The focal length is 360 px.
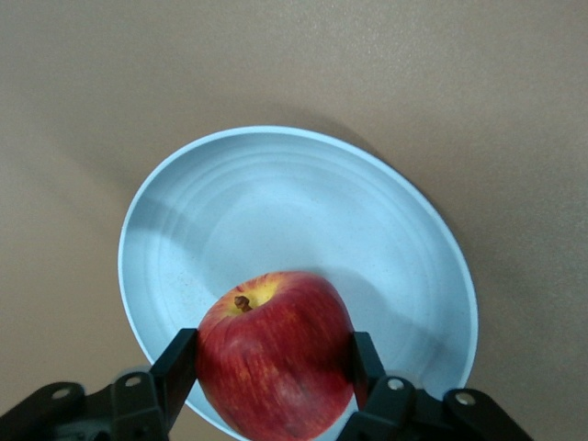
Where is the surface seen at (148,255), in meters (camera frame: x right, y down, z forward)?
(-0.090, 0.019, 0.215)

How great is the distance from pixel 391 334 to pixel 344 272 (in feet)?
0.139

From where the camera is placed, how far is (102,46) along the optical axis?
0.201 meters

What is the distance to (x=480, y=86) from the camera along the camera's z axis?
15.4 cm

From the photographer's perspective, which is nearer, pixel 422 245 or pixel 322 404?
pixel 322 404

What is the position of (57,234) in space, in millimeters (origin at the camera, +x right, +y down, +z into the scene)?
(-175, 8, 258)

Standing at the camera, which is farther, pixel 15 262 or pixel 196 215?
pixel 15 262

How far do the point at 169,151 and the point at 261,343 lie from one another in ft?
0.441

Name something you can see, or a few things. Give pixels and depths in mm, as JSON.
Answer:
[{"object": "apple", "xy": [277, 355], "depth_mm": 124}, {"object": "plate", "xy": [294, 210], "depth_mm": 192}]

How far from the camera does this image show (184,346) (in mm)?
138

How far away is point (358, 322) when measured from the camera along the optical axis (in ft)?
0.651

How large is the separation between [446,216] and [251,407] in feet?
0.403

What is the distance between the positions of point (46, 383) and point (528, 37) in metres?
0.428

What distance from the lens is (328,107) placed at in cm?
17.5

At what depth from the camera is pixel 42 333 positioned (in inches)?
11.79

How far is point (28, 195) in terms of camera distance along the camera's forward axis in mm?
255

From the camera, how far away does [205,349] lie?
0.136 metres

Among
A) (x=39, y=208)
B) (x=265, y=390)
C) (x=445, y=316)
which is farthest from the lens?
(x=39, y=208)
